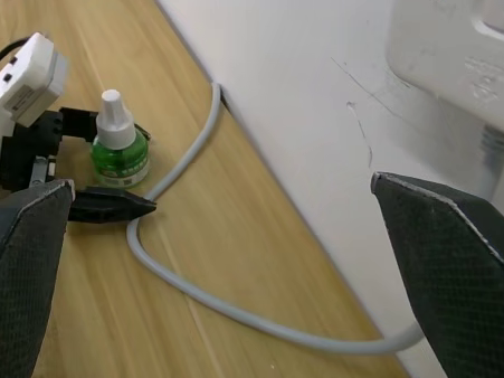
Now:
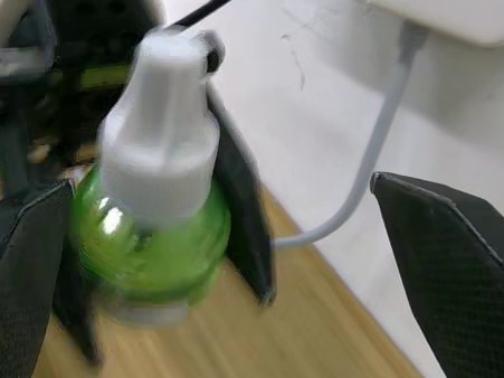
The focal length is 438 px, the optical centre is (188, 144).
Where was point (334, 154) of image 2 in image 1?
hidden
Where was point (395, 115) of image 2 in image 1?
hidden
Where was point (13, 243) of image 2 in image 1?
on the gripper
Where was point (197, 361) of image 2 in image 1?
out of view
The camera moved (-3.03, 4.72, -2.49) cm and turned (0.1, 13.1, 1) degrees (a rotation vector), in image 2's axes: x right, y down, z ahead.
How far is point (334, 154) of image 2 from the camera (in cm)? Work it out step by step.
Match in image 1: hidden, so can't triangulate
Estimated depth ≈ 27.6 cm
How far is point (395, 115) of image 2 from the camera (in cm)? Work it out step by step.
Match in image 1: hidden, so can't triangulate
Estimated depth ≈ 22.8 cm
